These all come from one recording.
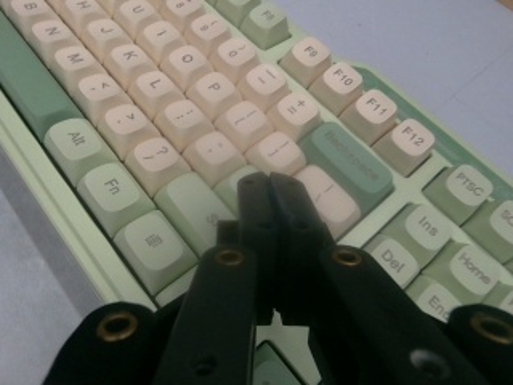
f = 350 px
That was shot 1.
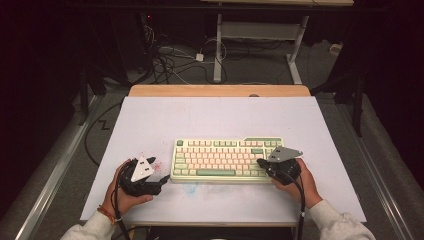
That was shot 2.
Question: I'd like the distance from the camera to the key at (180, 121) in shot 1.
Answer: 130 mm

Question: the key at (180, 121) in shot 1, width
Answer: 16 mm

